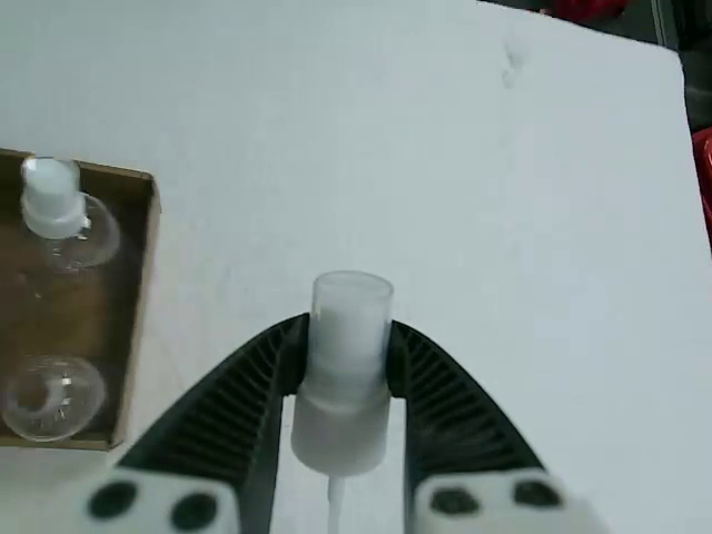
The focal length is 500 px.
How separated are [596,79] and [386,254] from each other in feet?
0.93

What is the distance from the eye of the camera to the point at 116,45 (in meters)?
0.36

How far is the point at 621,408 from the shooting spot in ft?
1.32

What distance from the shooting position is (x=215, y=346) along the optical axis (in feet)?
1.08

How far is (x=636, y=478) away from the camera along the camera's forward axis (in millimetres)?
392

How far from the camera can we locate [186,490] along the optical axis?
77mm

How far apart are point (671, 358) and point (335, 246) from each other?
0.30 metres

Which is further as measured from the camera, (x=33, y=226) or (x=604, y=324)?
(x=604, y=324)

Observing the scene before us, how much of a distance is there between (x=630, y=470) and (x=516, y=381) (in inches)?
4.53

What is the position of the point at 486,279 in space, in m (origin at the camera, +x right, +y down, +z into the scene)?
(0.097, 0.010, 0.399)

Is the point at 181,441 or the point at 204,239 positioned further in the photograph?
the point at 204,239

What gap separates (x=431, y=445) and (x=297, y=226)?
28.8cm

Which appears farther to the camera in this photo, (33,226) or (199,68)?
(199,68)

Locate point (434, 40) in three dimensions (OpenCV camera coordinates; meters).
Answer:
(0.061, -0.197, 0.436)

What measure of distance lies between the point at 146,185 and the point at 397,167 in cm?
18.9

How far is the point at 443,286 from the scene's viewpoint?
387 millimetres

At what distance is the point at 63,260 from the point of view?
26.5 cm

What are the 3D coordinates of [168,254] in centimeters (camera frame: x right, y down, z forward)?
(-13.1, -0.9, 33.6)

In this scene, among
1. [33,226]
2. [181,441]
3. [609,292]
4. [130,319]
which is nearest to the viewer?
[181,441]

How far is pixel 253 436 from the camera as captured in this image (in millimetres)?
92

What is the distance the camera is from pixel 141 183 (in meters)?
0.29

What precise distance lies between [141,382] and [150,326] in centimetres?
3.5

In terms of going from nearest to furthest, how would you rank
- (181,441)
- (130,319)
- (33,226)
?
(181,441) < (33,226) < (130,319)
